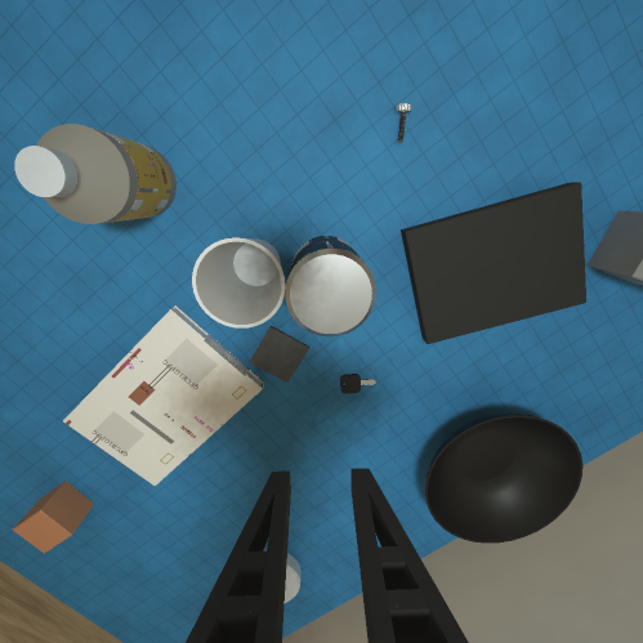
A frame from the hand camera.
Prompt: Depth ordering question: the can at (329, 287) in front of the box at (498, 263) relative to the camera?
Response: yes

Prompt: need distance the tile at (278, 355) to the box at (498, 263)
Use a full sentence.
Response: Taking depth into account, the tile at (278, 355) and the box at (498, 263) are 25.7 cm apart.

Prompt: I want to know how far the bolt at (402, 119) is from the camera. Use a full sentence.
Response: The distance between the lens and the bolt at (402, 119) is 34.1 cm.

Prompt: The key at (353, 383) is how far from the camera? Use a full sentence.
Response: Measured from the camera, the key at (353, 383) is 43.8 cm away.

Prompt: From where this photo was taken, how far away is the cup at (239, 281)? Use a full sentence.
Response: The distance from the camera to the cup at (239, 281) is 38.6 cm.

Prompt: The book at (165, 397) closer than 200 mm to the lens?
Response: no

